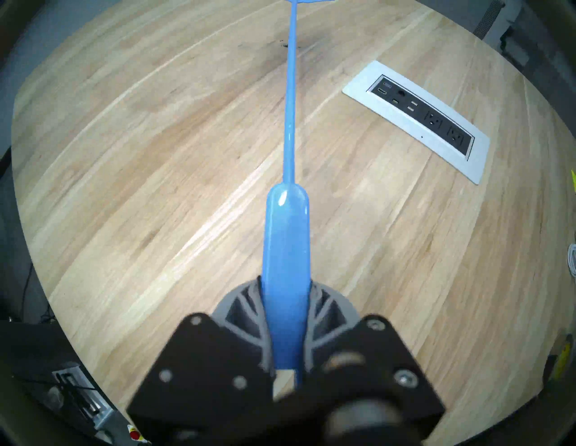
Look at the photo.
What's the distance to point (347,11) from the camera position?
Options: 106.4 cm | 66.1 cm | 171.4 cm | 41.0 cm
Answer: 41.0 cm
Where along the depth axis is point (289,294), counting from the camera?
Options: 10.5 cm | 5.1 cm
Answer: 10.5 cm
Tell me the distance between the camera and point (294,288).
Options: 4.7 cm | 10.6 cm | 7.1 cm
Answer: 10.6 cm
Point (158,105) and point (403,45): which is further from the camera?
Options: point (403,45) | point (158,105)
Answer: point (403,45)
